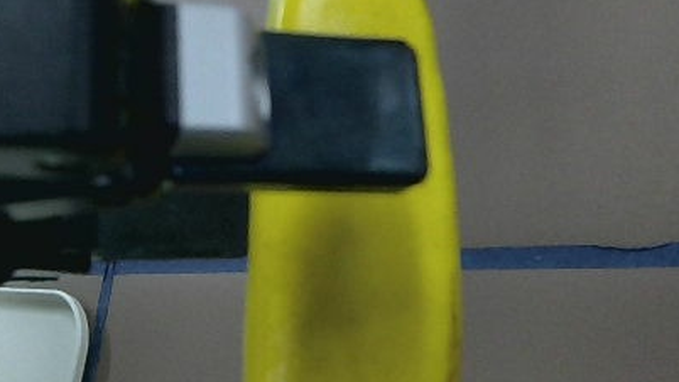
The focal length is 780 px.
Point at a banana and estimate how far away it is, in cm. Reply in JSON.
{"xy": [352, 303], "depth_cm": 12.0}
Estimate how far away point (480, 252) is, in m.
0.35
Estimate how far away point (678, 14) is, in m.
0.33
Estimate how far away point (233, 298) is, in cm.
42.0
